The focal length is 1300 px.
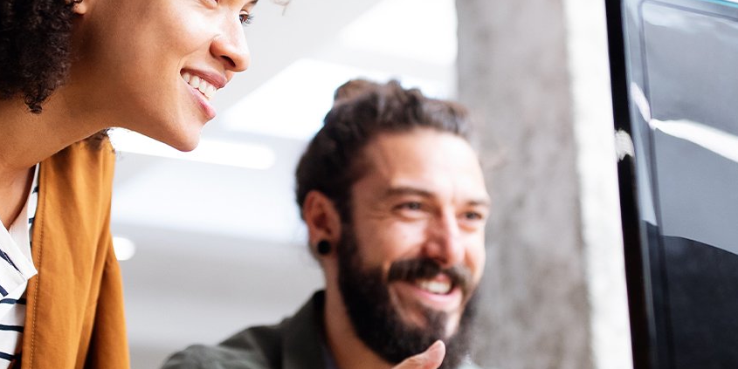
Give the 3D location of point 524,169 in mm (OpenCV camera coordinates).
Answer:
(307, -30, 2606)

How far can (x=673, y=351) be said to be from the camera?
859 millimetres

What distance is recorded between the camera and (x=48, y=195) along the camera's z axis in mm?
1364

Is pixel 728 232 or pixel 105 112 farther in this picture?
pixel 105 112

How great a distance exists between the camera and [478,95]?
278 centimetres

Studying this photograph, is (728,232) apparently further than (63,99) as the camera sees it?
No

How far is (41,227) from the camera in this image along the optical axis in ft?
4.36

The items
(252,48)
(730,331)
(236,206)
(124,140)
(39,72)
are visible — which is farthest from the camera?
(236,206)

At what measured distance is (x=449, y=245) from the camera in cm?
203

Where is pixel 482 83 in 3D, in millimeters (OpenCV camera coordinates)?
(239, -215, 2775)

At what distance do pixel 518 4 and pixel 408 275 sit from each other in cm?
90

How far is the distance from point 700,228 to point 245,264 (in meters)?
7.15

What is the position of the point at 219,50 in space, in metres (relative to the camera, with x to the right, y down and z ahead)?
(-0.15, -0.14, 1.34)

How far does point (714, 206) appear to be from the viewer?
919 millimetres

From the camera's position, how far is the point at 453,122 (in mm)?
2165

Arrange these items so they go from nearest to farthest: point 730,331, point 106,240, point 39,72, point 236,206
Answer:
point 730,331 < point 39,72 < point 106,240 < point 236,206

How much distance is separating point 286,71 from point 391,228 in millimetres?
3311

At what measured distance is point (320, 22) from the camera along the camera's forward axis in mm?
4652

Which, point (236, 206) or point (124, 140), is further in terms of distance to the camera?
point (236, 206)

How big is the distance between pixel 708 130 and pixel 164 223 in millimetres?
6496

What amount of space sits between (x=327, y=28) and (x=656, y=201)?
3882 mm

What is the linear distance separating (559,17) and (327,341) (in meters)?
0.92

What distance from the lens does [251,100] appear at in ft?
18.9
